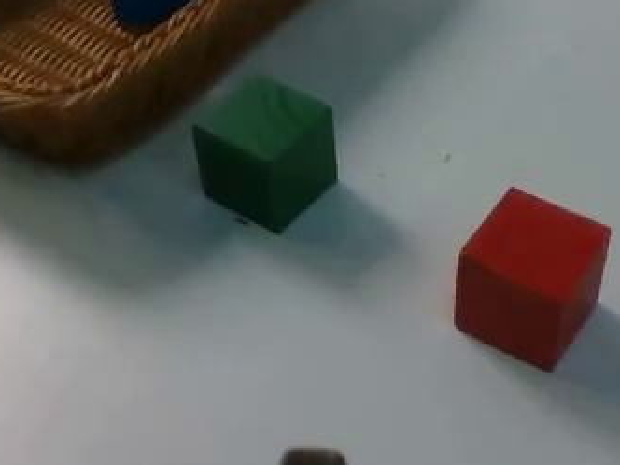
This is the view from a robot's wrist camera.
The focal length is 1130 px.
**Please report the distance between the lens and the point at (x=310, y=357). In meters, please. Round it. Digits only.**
0.51

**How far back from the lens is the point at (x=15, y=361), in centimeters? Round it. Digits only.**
52

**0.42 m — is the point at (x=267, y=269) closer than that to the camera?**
No

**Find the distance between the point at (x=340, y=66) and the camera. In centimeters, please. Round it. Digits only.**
65

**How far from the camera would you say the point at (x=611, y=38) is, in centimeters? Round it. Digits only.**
66

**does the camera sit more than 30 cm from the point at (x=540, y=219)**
Yes

